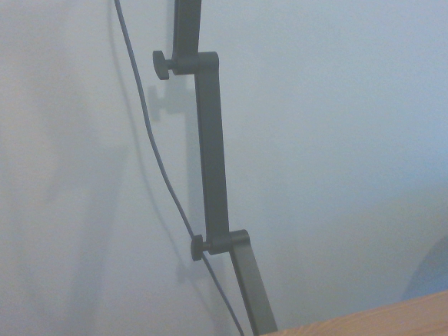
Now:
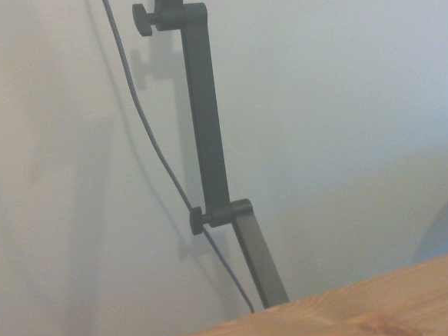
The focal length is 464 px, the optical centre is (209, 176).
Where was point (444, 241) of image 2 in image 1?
[434, 281]
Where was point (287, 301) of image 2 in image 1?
[276, 330]
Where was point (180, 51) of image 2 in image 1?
[193, 89]
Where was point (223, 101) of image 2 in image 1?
[229, 136]
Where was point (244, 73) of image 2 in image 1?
[251, 112]
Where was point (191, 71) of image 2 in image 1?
[202, 111]
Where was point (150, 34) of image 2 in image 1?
[167, 78]
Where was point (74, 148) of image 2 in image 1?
[89, 171]
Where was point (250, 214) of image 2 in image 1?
[247, 244]
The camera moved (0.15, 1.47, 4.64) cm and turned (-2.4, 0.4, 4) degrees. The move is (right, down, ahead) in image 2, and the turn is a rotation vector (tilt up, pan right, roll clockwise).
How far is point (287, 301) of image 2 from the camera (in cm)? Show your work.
Same point in image 1: (276, 330)
Lens distortion: small
Corrected for the turn = (276, 330) rotated by (2.4, -0.4, -4) degrees = (282, 304)
Disparity in x = 282 − 287 = -5 px, too small to triangulate
Estimated depth ≈ 52.6 cm
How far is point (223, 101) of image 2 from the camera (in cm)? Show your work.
Same point in image 1: (229, 136)
Lens distortion: small
Corrected for the turn = (229, 136) rotated by (2.4, -0.4, -4) degrees = (222, 115)
Disparity in y = 115 − 101 = 14 px
Pixels from centre = 115 − 176 = -61 px
Depth = (focal length × move down − pixels from centre × move ahead) ÷ disparity = (464 × 1.47 − (-61) × 4.64) ÷ 14 = (682.08 − (-283.04)) ÷ 14 = 965.12 ÷ 14 = 68.9 cm
